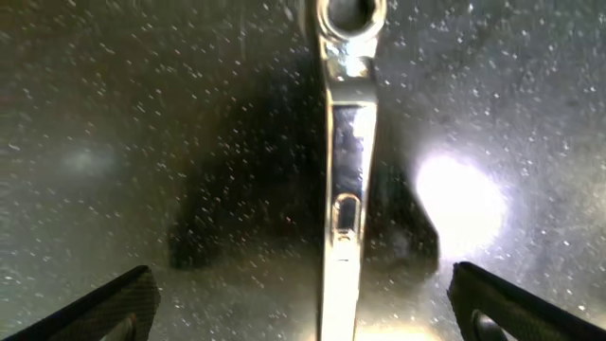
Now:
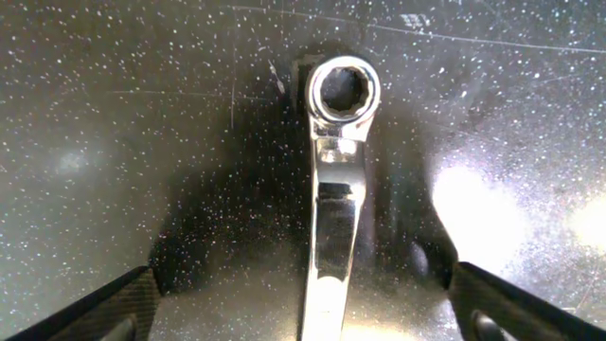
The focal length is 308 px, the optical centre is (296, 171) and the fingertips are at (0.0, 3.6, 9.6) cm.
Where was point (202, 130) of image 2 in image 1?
[214, 64]
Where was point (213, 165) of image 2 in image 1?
[227, 98]
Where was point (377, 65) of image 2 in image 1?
out of view
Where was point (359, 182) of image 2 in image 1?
[371, 97]
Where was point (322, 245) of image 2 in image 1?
[339, 160]
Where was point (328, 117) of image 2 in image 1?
[337, 36]
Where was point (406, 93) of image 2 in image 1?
[412, 11]
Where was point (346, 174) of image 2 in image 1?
[358, 89]
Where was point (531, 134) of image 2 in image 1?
[541, 46]
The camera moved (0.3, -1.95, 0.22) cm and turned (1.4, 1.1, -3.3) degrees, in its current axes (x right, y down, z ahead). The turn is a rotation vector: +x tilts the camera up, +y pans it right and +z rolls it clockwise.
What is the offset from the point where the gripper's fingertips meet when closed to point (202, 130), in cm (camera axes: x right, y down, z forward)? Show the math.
Match in image 1: (214, 64)
Lens distortion: small
Corrected for the turn = (214, 64) rotated by (-1.4, -1.1, 3.3) degrees = (214, 67)
Shift in y = 67 - 130 = -63 px
Pixels from centre = 67 - 171 = -104 px
Depth = (focal length * move down - pixels from centre * move ahead) / shift = (308 * (-1.95) - (-104) * 0.22) / (-63) = (-600.6 - (-22.88)) / (-63) = -577.72 / (-63) = 9.2 cm
Right of the camera = (x - centre x) * depth / focal length = (202 - 296) * 9.2 / 308 = -2.8 cm
Down from the camera = (y - centre y) * depth / focal length = (130 - 171) * 9.2 / 308 = -1.2 cm
Offset = (right, down, depth) - fingertips = (-2.8, -1.2, 9.2) - (0.0, 3.6, 9.6) = (-2.8, -4.8, -0.4) cm
Would the fingertips close on that exact spot? no
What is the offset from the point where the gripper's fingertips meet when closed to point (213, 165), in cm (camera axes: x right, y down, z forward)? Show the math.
Match in image 1: (227, 98)
Lens distortion: small
Corrected for the turn = (227, 98) rotated by (-1.4, -1.1, 3.3) degrees = (225, 102)
Shift in y = 102 - 165 = -63 px
Pixels from centre = 102 - 171 = -69 px
Depth = (focal length * move down - pixels from centre * move ahead) / shift = (308 * (-1.95) - (-69) * 0.22) / (-63) = (-600.6 - (-15.18)) / (-63) = -585.42 / (-63) = 9.3 cm
Right of the camera = (x - centre x) * depth / focal length = (213 - 296) * 9.3 / 308 = -2.5 cm
Down from the camera = (y - centre y) * depth / focal length = (165 - 171) * 9.3 / 308 = -0.2 cm
Offset = (right, down, depth) - fingertips = (-2.5, -0.2, 9.3) - (0.0, 3.6, 9.6) = (-2.5, -3.8, -0.3) cm
Would the fingertips close on that exact spot? no
